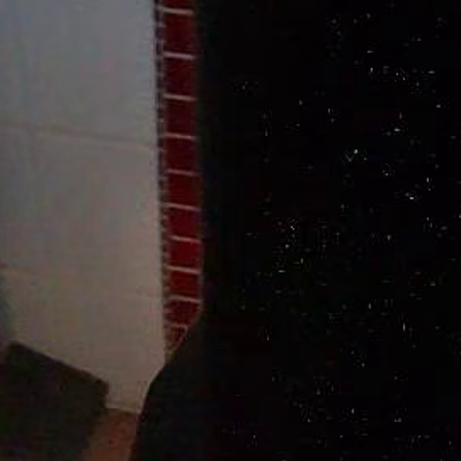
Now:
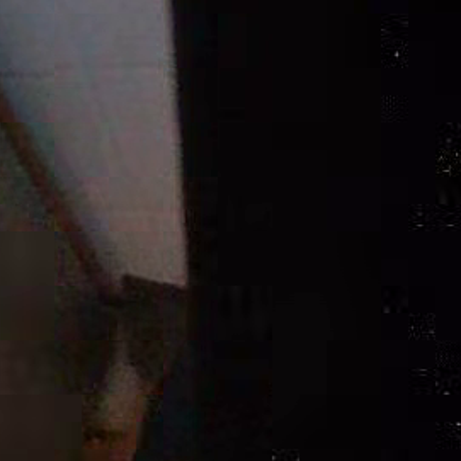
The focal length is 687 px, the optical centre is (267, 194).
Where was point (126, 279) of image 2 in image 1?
[12, 347]
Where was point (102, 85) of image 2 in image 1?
[40, 147]
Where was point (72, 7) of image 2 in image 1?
[30, 68]
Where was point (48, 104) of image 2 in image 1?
out of view
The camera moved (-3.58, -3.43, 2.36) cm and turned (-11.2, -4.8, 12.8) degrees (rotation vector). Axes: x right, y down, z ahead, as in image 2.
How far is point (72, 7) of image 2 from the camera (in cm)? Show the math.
Same point in image 1: (30, 68)
Lens distortion: small
With the camera's turn undone = (30, 68) rotated by (11.2, 4.8, -12.8) degrees = (45, -19)
Parallax in x = 45 - 72 = -27 px
Pixels from centre = 45 - 267 = -222 px
Depth = (focal length * move right - pixels from centre * move ahead) / parallax = (687 * (-3.58) - (-222) * 2.36) / (-27) = (-2459.46 - (-523.92)) / (-27) = -1935.54 / (-27) = 71.7 cm
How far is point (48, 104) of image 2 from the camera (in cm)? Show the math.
Same point in image 1: out of view, so can't triangulate
Depth: about 81.3 cm
